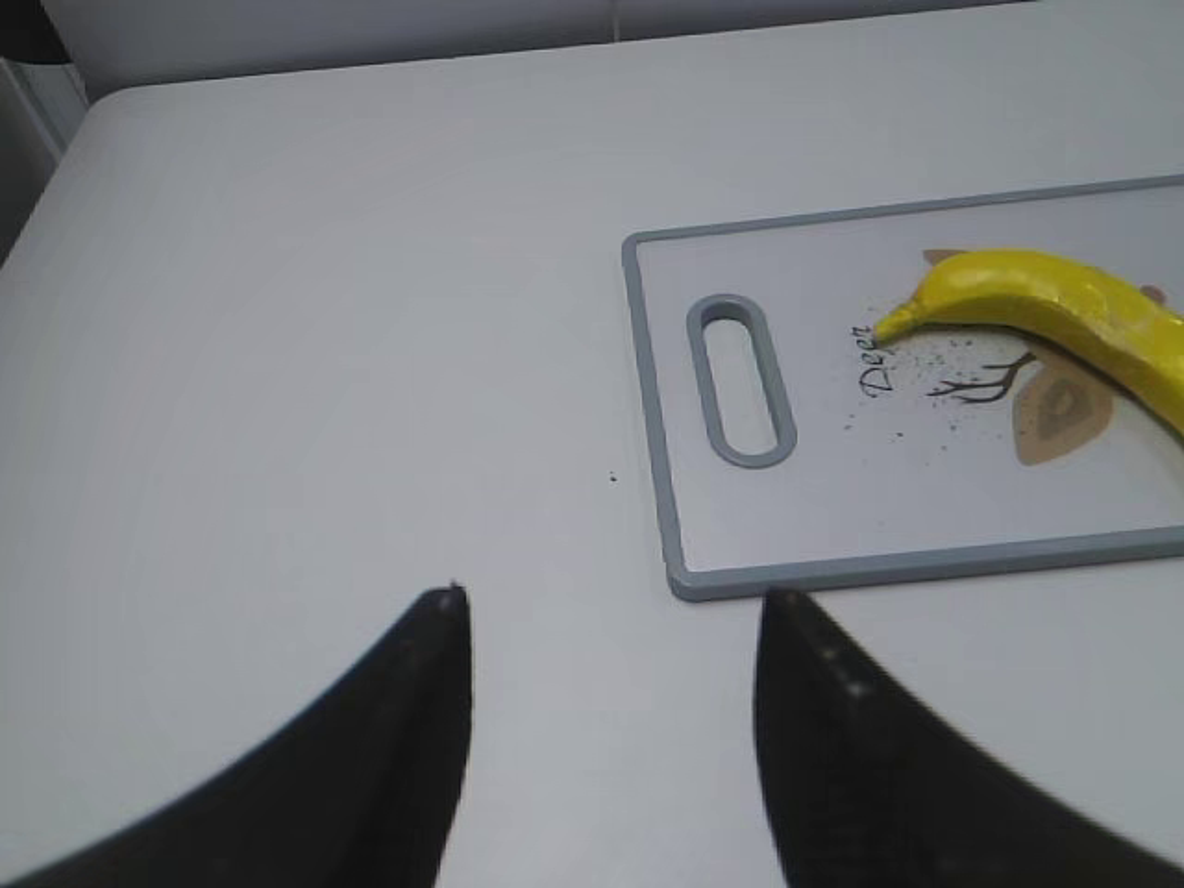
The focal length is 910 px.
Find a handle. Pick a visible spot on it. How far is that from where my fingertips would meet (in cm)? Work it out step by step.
Where the fingertips would meet: at (613, 662), depth ≈ 12.0 cm
Handle: at (726, 306), depth ≈ 46.8 cm
Ahead = object depth - fingertip depth = 46.8 - 12.0 = 34.8 cm
Right of the fingertips ≈ 6.4 cm
Down from the fingertips ≈ -9.0 cm
Total distance = √(ahead² + right² + down²) = √(34.8² + 6.4² + (-9.0)²) = 36.5 cm
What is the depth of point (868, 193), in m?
0.521
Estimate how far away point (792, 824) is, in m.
0.101
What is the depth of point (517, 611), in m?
0.374
